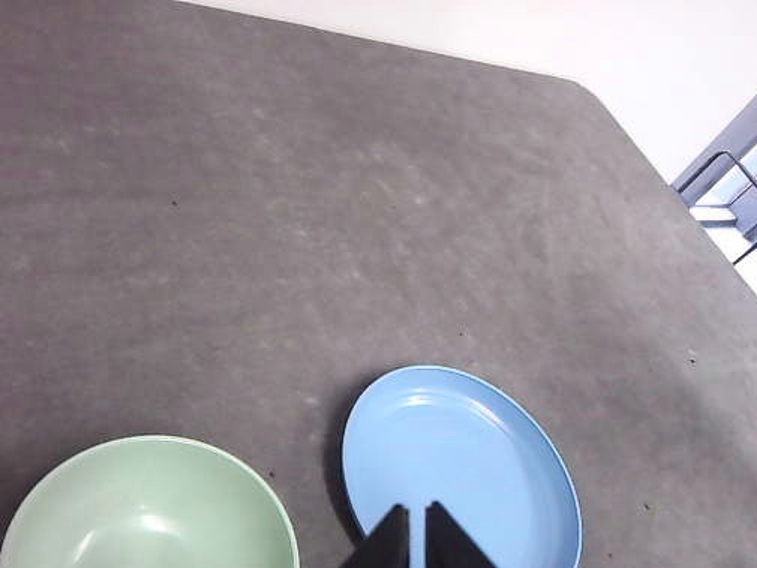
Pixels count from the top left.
To center the green bowl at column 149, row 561 on the tool axis, the gripper moves 15 centimetres left and 16 centimetres down.
Ignoring sideways offset, the green bowl is ahead of the fingertips along the gripper's pointing direction by 21 centimetres.
Centering the tool tip on the blue plate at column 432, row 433 calls for a sideways translation of 1 centimetre right.
For the fingertips to be even with the blue plate, the arm must advance 37 centimetres.
